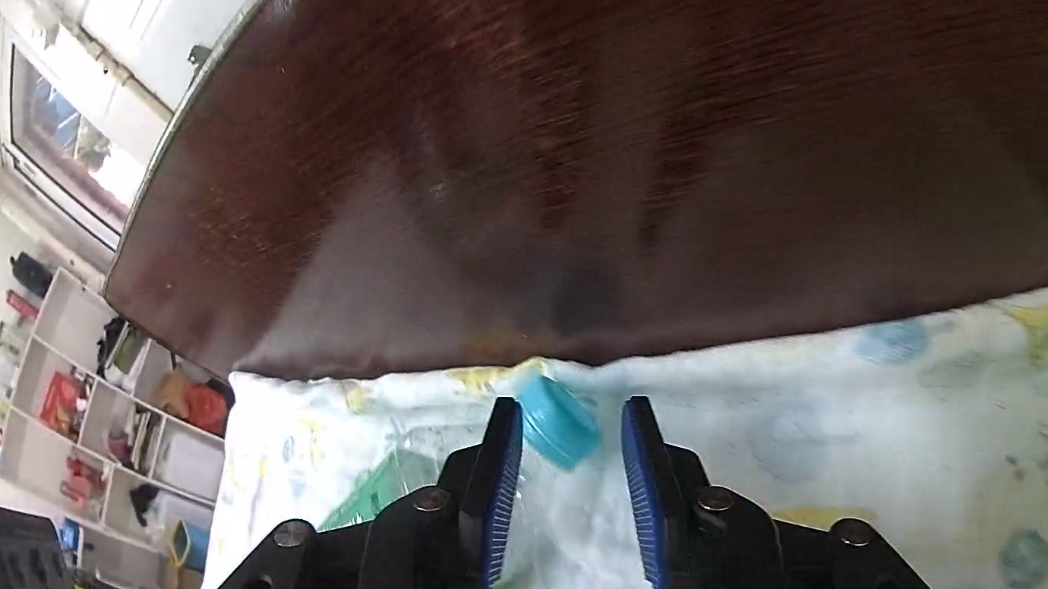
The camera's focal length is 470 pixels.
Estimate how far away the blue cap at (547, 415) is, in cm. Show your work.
Actual span: about 3.1 cm
Edges: (519, 388), (587, 455)
Apparent span = sqrt((587 - 519)^2 + (455 - 388)^2) = 95 px
Depth = focal length * actual span / apparent span = 470 * 3.1 / 95 = 15.3 cm
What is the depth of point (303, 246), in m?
0.126
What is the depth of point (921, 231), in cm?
8.4
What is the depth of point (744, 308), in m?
0.121
